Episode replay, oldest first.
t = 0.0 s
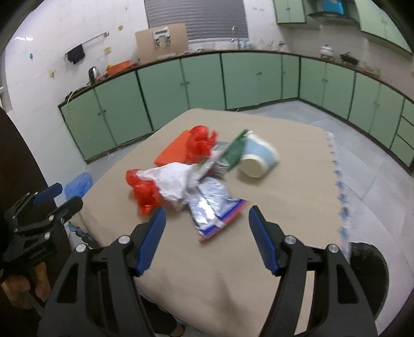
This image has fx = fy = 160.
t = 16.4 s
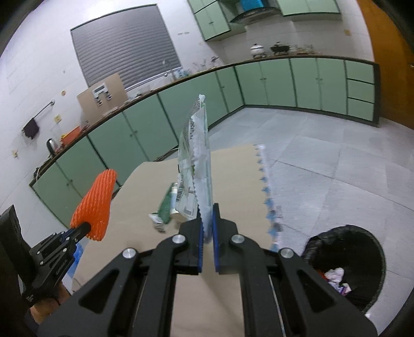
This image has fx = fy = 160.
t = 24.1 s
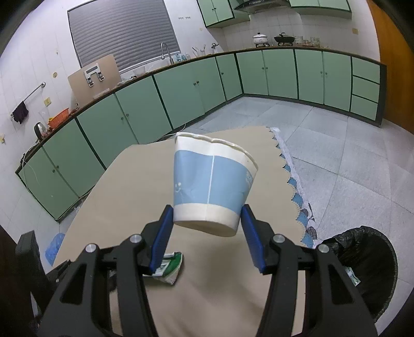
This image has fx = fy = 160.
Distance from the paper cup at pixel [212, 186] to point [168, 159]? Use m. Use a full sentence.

distance from point [168, 159] to the paper cup at pixel [212, 186] is roughly 0.338 m

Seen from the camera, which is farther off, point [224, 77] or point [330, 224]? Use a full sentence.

In this photo, of point [224, 77] and point [330, 224], the more distant one is point [224, 77].

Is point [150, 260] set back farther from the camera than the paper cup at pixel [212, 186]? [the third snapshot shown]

no

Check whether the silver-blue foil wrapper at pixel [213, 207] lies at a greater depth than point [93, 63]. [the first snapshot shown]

no

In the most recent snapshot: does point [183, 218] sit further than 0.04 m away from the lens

yes

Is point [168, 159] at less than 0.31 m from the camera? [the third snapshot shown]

no

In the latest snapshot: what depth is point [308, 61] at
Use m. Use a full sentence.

Seen from the camera, point [308, 61] lies at a depth of 1.258 m.

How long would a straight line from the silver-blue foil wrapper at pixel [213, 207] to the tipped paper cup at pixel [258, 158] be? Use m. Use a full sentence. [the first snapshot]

The distance separating the silver-blue foil wrapper at pixel [213, 207] and the tipped paper cup at pixel [258, 158] is roughly 0.119 m.

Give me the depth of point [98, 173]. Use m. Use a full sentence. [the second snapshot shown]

Relative to the camera, point [98, 173] sits at a depth of 1.365 m.

